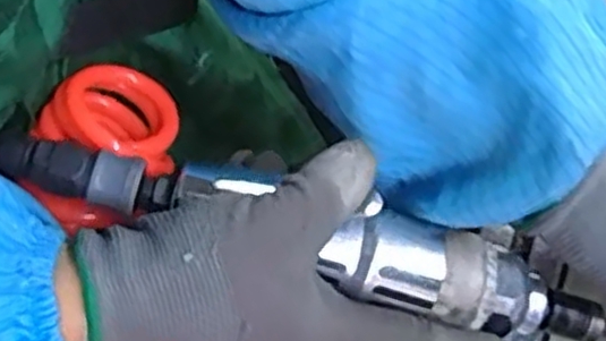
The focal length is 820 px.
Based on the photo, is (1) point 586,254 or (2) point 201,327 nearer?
(2) point 201,327

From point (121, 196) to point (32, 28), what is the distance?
82 mm

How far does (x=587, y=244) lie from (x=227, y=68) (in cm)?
18.9

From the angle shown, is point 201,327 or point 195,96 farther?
point 195,96

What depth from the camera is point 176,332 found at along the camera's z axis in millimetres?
298

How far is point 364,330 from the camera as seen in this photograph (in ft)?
1.07

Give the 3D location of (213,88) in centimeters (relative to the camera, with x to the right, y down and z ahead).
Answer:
(-4.6, -4.2, 42.2)

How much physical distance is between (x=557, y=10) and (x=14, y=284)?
8.58 inches

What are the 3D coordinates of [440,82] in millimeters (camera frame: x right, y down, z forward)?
(51, -34, 324)

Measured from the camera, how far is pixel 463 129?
33.4 cm

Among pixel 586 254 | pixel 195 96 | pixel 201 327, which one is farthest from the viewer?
pixel 195 96

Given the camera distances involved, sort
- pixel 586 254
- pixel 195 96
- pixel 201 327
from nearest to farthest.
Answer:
1. pixel 201 327
2. pixel 586 254
3. pixel 195 96

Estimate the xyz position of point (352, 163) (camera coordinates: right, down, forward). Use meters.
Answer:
(0.018, -0.003, 0.315)

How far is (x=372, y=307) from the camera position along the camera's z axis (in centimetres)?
33.4

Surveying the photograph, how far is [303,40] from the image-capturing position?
12.72 inches

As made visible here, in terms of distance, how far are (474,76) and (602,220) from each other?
0.07 metres

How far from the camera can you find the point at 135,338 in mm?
295

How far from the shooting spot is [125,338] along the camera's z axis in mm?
294

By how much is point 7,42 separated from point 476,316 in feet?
0.71

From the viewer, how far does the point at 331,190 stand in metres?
0.30

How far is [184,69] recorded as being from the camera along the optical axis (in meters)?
0.41

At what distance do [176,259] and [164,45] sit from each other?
0.445 feet
